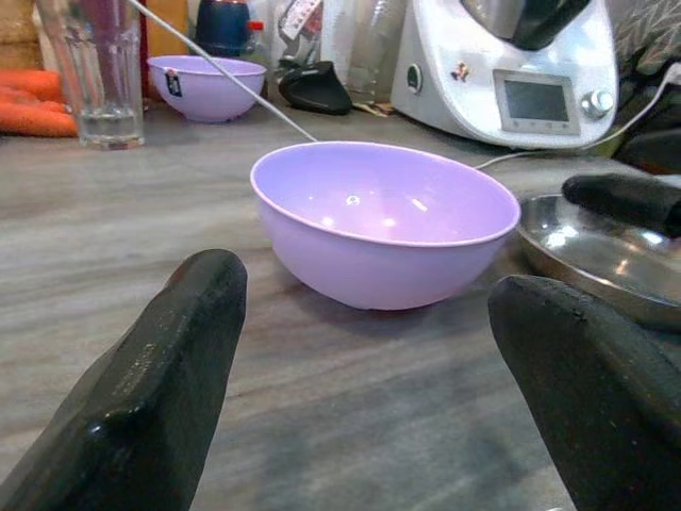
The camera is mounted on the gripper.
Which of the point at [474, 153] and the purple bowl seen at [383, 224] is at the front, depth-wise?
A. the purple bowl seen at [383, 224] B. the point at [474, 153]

A

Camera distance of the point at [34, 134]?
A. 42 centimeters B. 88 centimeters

A

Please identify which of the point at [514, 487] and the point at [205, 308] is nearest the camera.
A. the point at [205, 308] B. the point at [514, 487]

A

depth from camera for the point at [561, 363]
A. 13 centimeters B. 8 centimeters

B

